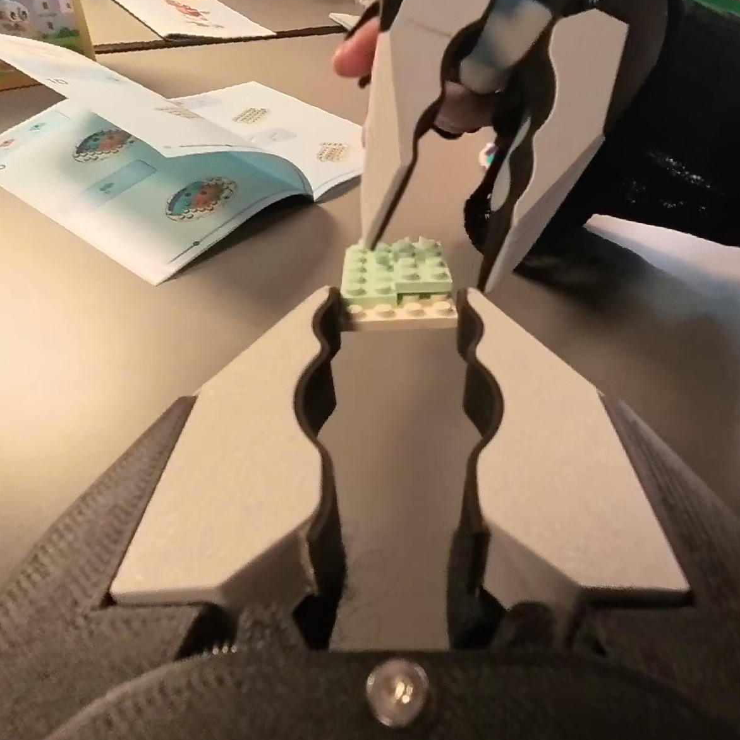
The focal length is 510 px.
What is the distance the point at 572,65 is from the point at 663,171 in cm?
15.0

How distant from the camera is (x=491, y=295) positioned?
287 millimetres

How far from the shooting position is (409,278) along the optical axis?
14.3cm

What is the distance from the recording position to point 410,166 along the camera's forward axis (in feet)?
0.486

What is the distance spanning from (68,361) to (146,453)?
0.533 ft

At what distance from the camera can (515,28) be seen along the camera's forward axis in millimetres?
178

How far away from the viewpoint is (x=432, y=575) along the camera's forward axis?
176mm

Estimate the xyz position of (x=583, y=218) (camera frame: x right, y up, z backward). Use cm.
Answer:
(14.0, 9.9, -31.4)

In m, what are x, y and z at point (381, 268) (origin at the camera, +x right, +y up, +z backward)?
(0.004, 0.032, -0.154)

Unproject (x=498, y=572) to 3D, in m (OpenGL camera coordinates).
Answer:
(0.019, -0.028, -0.073)

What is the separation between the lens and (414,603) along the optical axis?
170 millimetres

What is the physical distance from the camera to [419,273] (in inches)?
5.75

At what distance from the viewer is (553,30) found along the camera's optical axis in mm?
154

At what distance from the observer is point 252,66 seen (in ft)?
1.599
